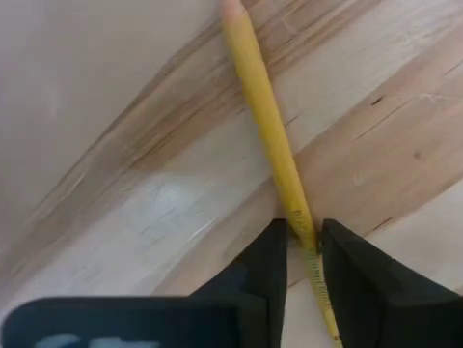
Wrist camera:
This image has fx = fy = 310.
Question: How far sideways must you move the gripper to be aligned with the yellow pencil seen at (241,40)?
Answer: 18 mm to the left

